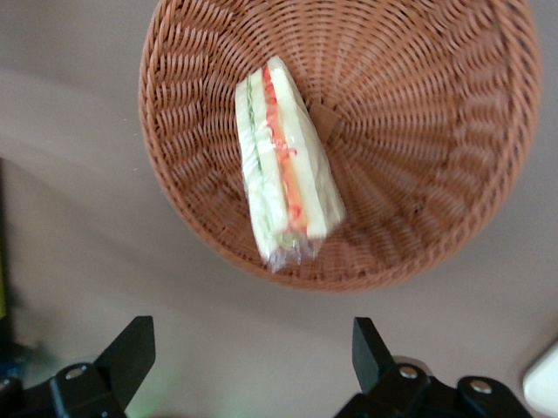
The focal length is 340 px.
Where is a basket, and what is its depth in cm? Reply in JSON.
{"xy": [418, 130], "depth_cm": 27.8}
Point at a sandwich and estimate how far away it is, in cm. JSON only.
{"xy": [282, 175], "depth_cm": 22.3}
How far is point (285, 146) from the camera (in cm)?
22.8
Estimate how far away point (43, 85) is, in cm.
34.5
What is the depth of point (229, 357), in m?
0.456
